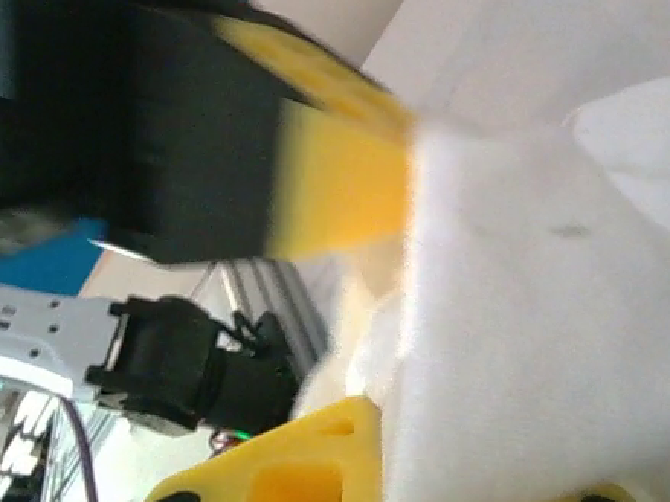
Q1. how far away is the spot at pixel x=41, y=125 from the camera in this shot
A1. 12.8 cm

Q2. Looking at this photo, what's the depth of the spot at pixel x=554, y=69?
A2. 38.6 cm

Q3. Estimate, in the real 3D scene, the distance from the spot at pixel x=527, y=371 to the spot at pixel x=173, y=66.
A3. 9.9 cm

